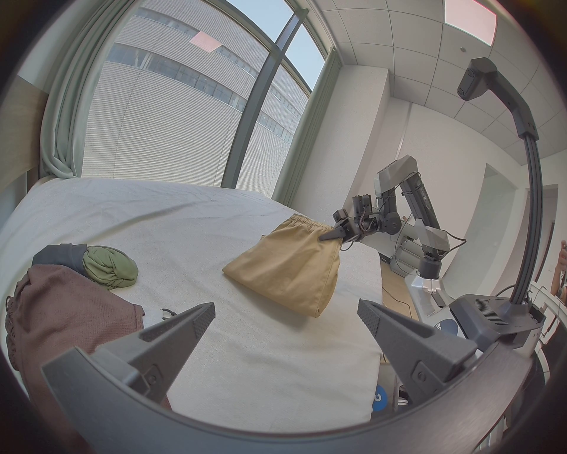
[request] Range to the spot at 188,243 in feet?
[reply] The distance from the camera to the spot at 188,243 comes out to 1.4ft.
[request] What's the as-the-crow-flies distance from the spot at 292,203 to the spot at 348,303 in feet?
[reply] Taking depth into account, the spot at 292,203 and the spot at 348,303 are 6.9ft apart.
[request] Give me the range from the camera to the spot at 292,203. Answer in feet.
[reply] The spot at 292,203 sits 7.9ft from the camera.
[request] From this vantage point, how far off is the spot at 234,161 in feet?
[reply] The camera is separated from the spot at 234,161 by 4.8ft.
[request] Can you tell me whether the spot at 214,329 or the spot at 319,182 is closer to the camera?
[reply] Of the spot at 214,329 and the spot at 319,182, the one in front from the camera's view is the spot at 214,329.
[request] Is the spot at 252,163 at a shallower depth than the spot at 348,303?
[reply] no
